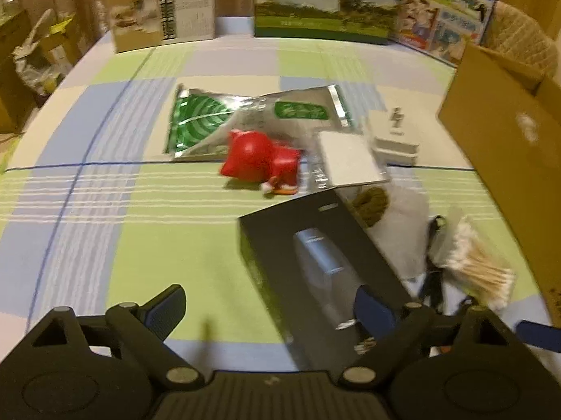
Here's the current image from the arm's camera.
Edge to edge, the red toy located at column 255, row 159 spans 0.039 m.
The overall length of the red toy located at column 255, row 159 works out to 0.063 m.
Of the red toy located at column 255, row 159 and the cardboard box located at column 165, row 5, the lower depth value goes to the red toy.
